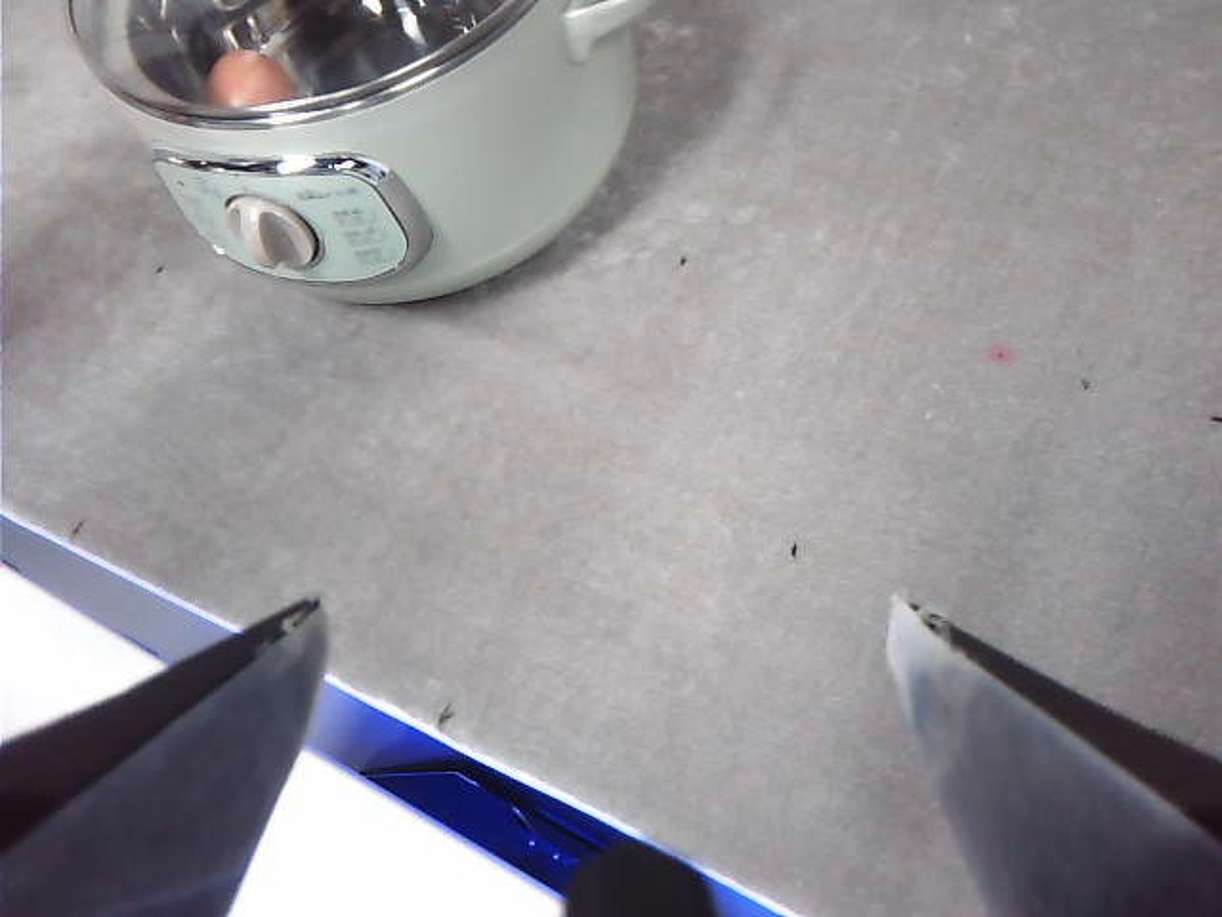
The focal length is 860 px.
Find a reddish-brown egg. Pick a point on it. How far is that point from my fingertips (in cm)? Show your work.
Where the fingertips would meet: at (625, 621), depth ~ 13.4 cm
Reddish-brown egg: at (245, 79), depth ~ 41.4 cm
Ahead = object depth - fingertip depth = 41.4 - 13.4 = 28.0 cm
Right of the fingertips ~ -18.2 cm
Down from the fingertips ~ -20.6 cm
Distance = sqrt(ahead**2 + right**2 + down**2) = sqrt(28.0**2 + (-18.2)**2 + (-20.6)**2) = 39.2 cm
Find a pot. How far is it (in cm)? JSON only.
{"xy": [499, 155], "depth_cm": 36.9}
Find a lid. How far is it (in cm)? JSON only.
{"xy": [346, 46], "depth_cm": 45.8}
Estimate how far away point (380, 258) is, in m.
0.380
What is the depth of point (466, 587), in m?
0.378
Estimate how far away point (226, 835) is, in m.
0.102
